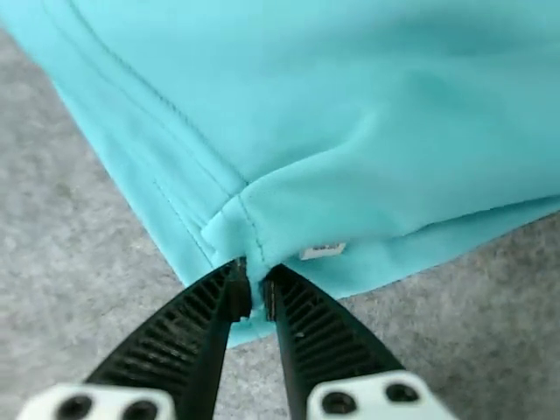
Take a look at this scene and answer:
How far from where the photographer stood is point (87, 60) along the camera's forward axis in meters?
0.123

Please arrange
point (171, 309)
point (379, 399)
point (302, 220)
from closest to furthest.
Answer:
point (379, 399)
point (171, 309)
point (302, 220)

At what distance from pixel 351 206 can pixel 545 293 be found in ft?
0.255

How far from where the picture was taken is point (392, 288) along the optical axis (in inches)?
5.51

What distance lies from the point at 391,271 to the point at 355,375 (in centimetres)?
5.3

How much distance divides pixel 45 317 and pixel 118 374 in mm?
92

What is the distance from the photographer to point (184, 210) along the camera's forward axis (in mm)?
133

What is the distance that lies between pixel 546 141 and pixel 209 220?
4.05 inches

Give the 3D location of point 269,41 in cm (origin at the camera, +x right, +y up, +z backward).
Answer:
(0.0, 4.8, -11.7)

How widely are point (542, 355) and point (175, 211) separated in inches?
5.52

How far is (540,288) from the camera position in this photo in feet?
0.447

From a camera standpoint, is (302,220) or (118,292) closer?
(302,220)

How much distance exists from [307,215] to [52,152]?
3.52 inches

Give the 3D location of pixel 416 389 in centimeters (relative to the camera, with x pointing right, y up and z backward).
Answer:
(2.7, -3.4, -7.5)

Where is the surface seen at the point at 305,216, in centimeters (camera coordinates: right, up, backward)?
(1.1, -0.3, -12.1)

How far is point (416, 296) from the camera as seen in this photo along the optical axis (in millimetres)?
140

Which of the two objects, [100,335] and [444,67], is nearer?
[444,67]

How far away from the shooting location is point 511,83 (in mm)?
114

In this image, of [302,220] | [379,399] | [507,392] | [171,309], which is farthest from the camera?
[507,392]

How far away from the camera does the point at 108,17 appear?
4.67 inches

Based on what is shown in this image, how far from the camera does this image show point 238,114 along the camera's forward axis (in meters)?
0.124

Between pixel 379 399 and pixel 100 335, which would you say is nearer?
pixel 379 399

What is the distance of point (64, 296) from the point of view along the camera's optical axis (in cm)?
15.0
